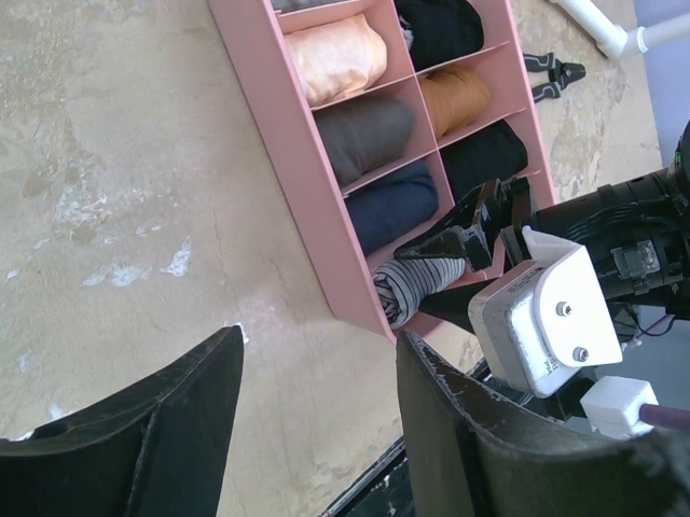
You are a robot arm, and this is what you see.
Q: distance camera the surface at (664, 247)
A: roughly 21.3 cm
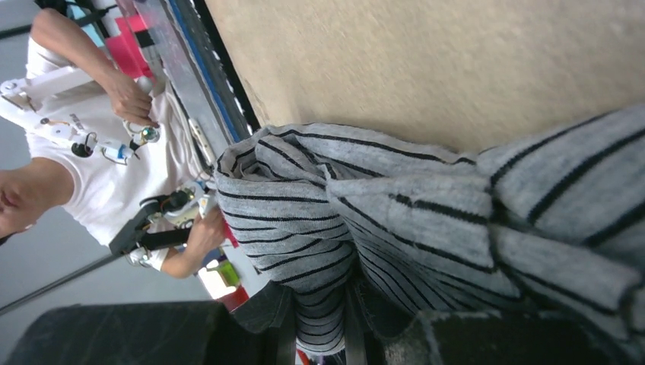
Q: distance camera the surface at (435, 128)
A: roughly 6.6 cm
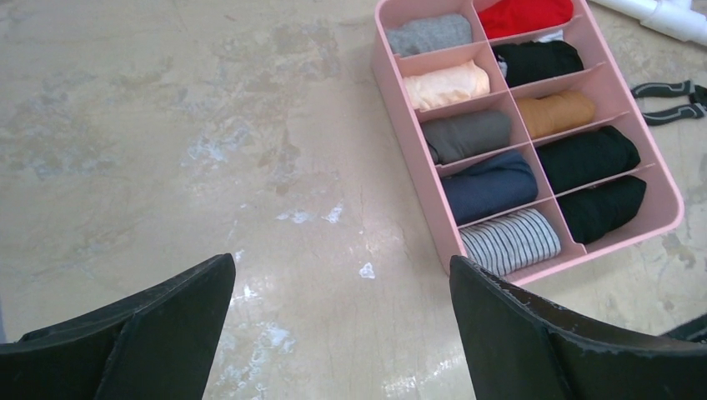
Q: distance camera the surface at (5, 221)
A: roughly 35.0 cm
